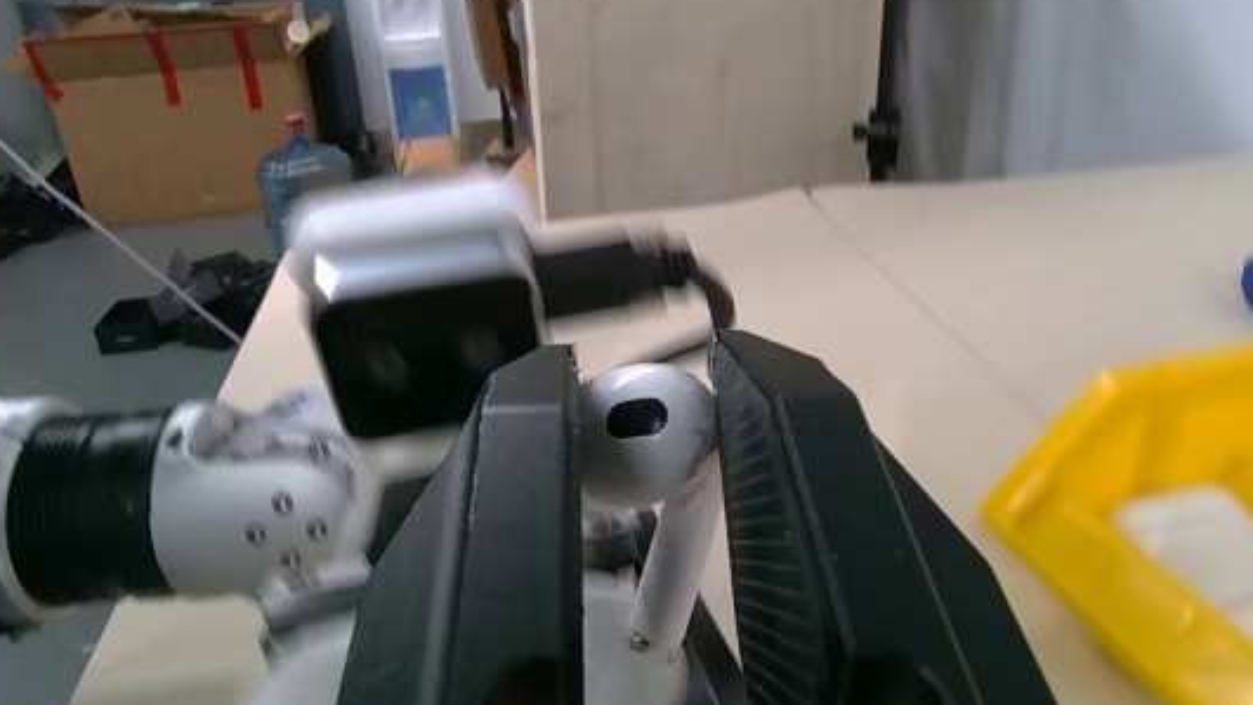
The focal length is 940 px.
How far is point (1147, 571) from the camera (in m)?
0.274
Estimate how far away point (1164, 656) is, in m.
0.261
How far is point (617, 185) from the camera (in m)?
1.106
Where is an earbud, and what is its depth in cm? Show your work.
Location: (645, 416)
Endpoints: (647, 364), (647, 503)
Size in pixels = 503 - 364 = 139 px
Physical size ≈ 1.5 cm
Depth = focal length · physical size / size in pixels = 940 · 1.5 / 139 = 10.1 cm
